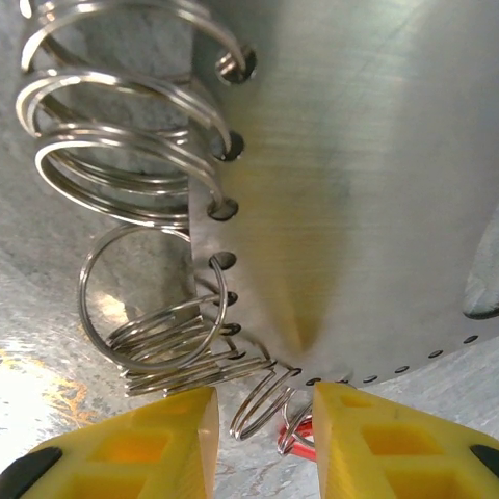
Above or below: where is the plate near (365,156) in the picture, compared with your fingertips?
above
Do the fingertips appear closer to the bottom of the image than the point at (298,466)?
no
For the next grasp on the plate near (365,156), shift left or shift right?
right
